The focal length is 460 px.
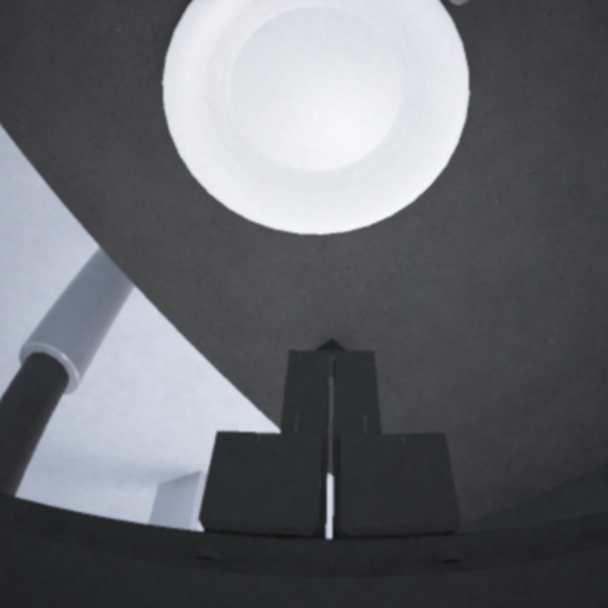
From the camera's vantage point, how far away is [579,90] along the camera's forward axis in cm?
31.9

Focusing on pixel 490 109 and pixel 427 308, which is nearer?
pixel 490 109

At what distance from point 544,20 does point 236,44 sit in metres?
0.256

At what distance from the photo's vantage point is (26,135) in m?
0.359

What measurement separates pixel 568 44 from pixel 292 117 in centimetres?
25.0

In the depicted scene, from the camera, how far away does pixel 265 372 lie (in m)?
0.514

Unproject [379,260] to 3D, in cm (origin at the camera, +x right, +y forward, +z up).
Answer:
(7.2, 42.7, 4.1)

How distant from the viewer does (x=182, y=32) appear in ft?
0.964

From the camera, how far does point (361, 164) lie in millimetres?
368

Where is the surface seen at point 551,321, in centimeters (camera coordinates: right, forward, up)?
(27.9, 46.3, -2.2)

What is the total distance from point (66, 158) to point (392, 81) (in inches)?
11.82

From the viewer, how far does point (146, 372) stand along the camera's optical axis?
1730mm

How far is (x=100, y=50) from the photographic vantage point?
1.043 feet

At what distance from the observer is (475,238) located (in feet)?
1.342

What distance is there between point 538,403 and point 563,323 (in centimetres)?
13.5
